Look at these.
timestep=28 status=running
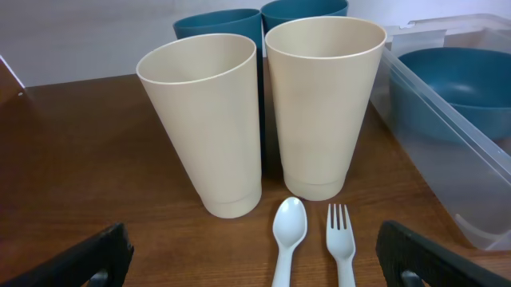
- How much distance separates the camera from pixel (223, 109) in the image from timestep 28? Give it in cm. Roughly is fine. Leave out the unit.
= 18
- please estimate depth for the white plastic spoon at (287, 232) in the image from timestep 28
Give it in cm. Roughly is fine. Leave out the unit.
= 25
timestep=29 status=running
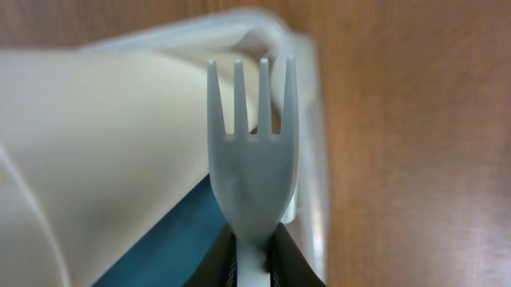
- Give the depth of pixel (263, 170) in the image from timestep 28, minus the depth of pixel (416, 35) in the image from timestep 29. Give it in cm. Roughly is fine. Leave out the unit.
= 17
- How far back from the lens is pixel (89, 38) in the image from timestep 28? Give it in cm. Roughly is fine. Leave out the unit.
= 56
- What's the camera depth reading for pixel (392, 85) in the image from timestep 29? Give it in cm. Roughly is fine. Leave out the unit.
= 17
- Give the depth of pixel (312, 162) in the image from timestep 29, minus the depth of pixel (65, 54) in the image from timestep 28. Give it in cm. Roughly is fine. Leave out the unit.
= -36
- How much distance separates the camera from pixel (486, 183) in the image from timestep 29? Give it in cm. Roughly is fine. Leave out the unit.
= 17
